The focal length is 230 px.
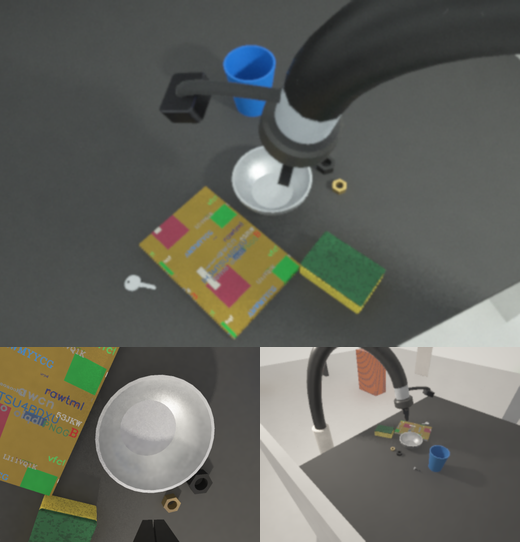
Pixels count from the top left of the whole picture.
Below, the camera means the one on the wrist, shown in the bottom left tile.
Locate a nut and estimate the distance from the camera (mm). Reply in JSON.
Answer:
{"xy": [172, 506], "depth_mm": 285}

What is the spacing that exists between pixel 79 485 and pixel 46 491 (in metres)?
0.035

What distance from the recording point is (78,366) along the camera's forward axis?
8.36 inches

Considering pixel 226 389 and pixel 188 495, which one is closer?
pixel 226 389

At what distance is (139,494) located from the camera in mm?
277

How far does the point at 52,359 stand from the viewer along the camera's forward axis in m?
0.207

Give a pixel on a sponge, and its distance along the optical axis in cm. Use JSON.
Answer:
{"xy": [63, 524], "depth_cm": 23.4}

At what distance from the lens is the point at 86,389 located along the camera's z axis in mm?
220

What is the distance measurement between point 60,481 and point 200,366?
195mm

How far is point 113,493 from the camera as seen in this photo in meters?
0.271

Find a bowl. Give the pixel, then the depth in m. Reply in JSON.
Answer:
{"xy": [154, 433], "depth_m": 0.251}

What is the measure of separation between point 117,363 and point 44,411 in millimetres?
84

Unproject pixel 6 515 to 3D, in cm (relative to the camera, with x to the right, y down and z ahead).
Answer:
(-13.6, 7.8, 25.9)

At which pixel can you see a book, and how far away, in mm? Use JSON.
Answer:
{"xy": [24, 406], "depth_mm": 216}

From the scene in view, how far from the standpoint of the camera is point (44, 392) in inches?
8.46

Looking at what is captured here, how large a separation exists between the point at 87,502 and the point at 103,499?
18 millimetres

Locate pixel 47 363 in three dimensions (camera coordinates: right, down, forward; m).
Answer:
(-0.074, -0.072, 0.208)

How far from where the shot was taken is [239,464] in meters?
0.286

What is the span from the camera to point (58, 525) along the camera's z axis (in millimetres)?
233
